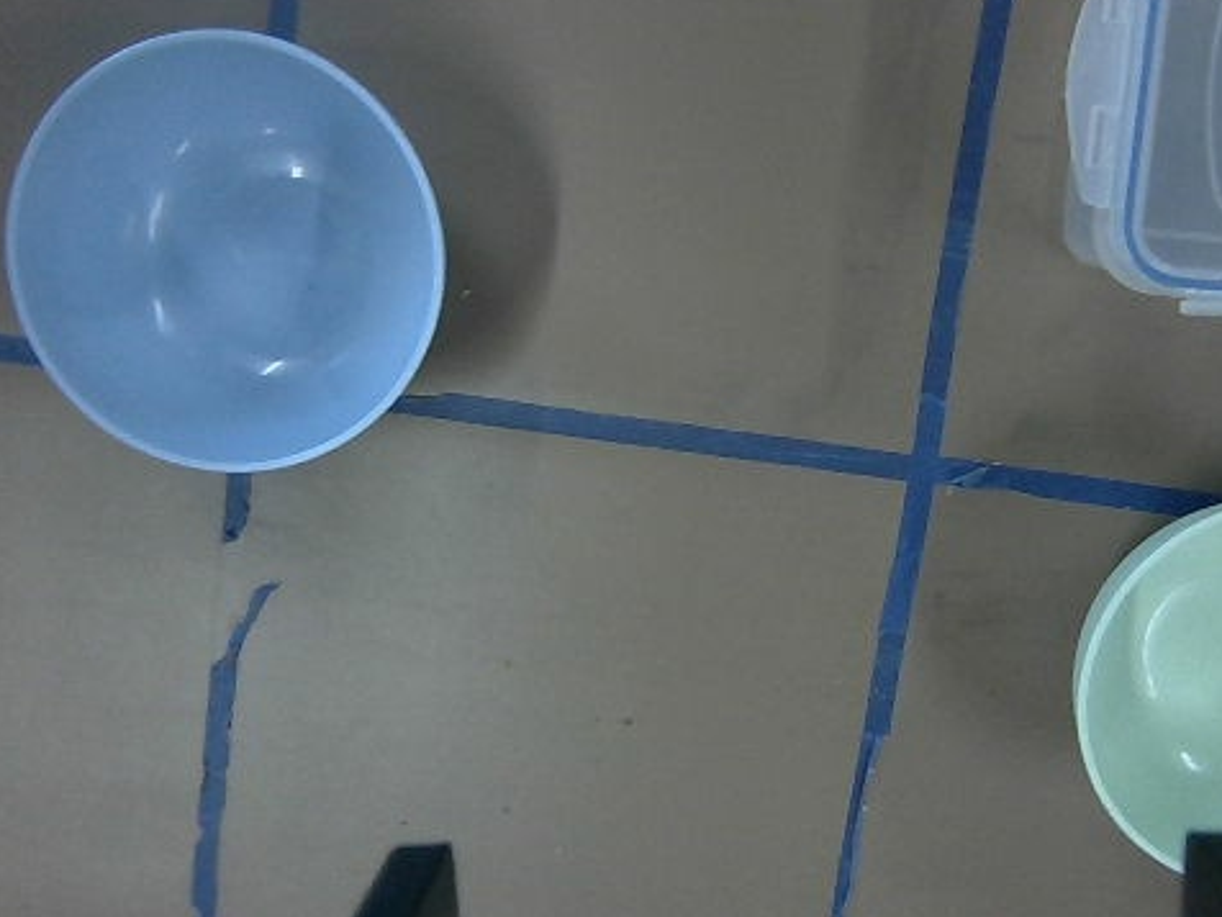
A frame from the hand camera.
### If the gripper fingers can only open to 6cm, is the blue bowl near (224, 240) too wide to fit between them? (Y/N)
Y.

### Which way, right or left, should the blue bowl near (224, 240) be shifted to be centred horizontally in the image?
Right.

